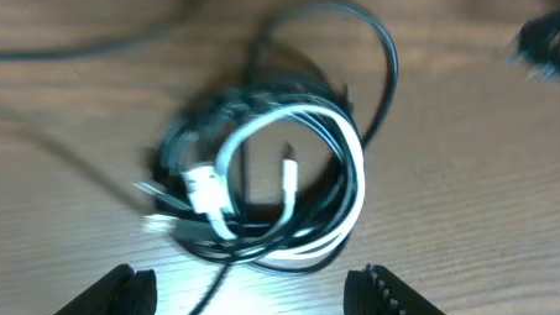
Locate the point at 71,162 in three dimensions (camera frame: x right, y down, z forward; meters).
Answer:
(-0.119, 0.003, 0.221)

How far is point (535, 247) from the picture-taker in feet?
0.921

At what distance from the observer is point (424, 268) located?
266mm

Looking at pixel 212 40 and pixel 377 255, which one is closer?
pixel 212 40

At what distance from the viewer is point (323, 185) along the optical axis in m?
0.250

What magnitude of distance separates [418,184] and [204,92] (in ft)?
0.479

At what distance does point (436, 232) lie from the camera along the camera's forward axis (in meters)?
0.266

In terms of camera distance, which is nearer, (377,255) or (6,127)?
(6,127)

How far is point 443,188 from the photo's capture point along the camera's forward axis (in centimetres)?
26.6

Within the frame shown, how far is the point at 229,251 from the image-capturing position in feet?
0.751

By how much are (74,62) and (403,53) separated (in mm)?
197

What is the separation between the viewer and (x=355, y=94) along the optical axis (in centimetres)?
25.1

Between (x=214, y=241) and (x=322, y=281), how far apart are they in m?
0.074

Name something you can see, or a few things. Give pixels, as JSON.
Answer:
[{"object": "white cord", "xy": [359, 177]}]

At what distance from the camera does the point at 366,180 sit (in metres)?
0.255

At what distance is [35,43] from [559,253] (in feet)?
1.171

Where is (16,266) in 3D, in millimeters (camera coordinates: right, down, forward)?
(-150, 62, 218)
